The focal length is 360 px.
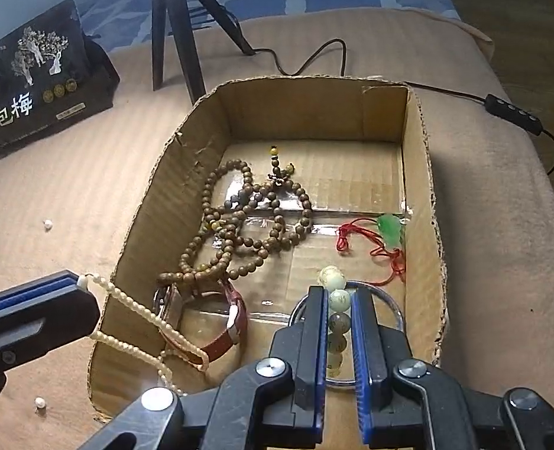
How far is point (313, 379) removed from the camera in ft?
0.254

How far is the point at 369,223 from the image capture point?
0.254 m

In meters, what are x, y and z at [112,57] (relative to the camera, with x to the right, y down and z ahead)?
(-0.277, -0.261, 0.504)

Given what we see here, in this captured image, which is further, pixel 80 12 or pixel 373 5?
pixel 80 12

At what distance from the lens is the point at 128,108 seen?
0.411 metres

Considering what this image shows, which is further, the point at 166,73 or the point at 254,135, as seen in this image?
the point at 166,73

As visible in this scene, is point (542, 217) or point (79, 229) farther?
point (79, 229)

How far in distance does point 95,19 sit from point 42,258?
2.258 ft

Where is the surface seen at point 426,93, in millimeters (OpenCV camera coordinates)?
(151, -135, 333)

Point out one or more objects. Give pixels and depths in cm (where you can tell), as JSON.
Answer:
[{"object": "cream bead bracelet", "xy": [337, 311]}, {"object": "green pendant", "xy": [384, 235], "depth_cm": 24.4}, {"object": "black tripod", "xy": [177, 28], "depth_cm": 31.3}, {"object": "open cardboard box", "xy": [419, 170]}, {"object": "black snack bag", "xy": [35, 75], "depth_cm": 36.7}, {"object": "brown strap", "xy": [234, 324], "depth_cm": 21.1}]

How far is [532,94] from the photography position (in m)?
0.757

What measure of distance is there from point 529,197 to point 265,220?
0.219 meters

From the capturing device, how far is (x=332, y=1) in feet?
1.645

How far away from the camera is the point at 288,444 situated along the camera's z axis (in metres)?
0.070

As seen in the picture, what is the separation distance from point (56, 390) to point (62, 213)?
0.585ft

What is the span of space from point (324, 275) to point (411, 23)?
0.443 m

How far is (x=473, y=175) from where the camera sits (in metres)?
0.269

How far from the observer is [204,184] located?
0.950ft
